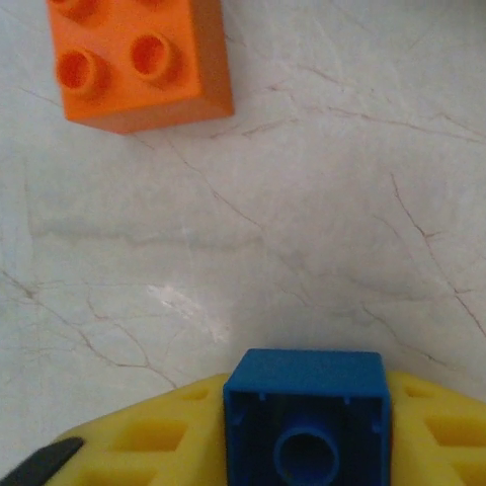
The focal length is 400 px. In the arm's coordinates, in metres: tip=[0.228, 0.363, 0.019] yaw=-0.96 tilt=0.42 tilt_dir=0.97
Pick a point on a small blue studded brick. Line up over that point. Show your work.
Small blue studded brick: at (307, 420)
Going straight down, the gripper lands at: (306, 394)
Error right in the picture ~ 0.002 m
Error up in the picture ~ 0.001 m
Picture right, in the arm's axes = (cos(yaw), sin(yaw)) = (cos(-0.96), sin(-0.96)) = (0.574, -0.819)
Picture up, in the arm's axes = (-sin(yaw), cos(yaw)) = (0.819, 0.574)
Move = error right * picture right + error up * picture up = 0.002 * (0.574, -0.819) + 0.001 * (0.819, 0.574) = (0.002, -0.001) m
New position = tip + move = (0.228, 0.363) + (0.002, -0.001) = (0.230, 0.362) m
Length of the move = sqrt(0.002**2 + (-0.001)**2) = 0.002 m
Lined up already (within 0.02 m)? 0.002 < 0.02, so yes
